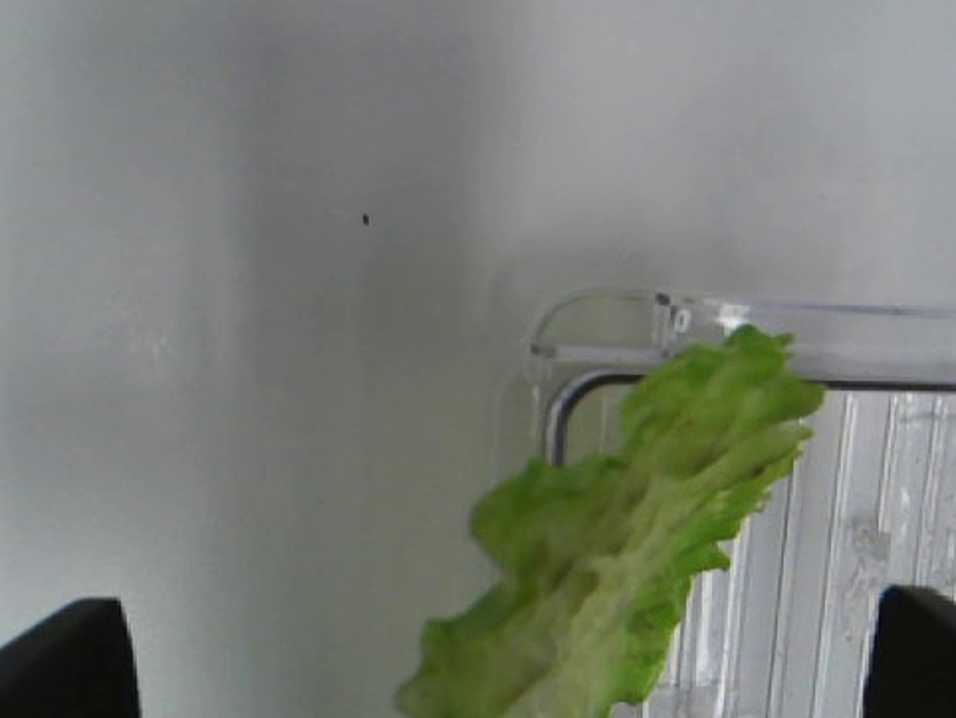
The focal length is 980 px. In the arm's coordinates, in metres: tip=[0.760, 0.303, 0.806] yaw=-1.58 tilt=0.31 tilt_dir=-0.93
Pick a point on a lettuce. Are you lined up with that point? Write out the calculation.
Lettuce: at (597, 542)
Where the gripper would land: (499, 662)
Gap right in the picture ≈ 0.010 m
Gap up in the picture ≈ 0.017 m
Picture right, in the arm's axes = (cos(yaw), sin(yaw)) = (cos(-1.58), sin(-1.58)) = (-0.009, -1.000)
Picture up, in the arm's axes = (-sin(yaw), cos(yaw)) = (1.000, -0.009)
Move = gap right * picture right + gap up * picture up = 0.010 * (-0.009, -1.000) + 0.017 * (1.000, -0.009) = (0.017, -0.010) m
Target = tip + move = (0.760, 0.303) + (0.017, -0.010) = (0.777, 0.293) m
Length of the move = sqrt(0.017^2 + (-0.010)^2) = 0.01972 m
Lined up (within 0.02 m)? 0.01972 < 0.02, so yes
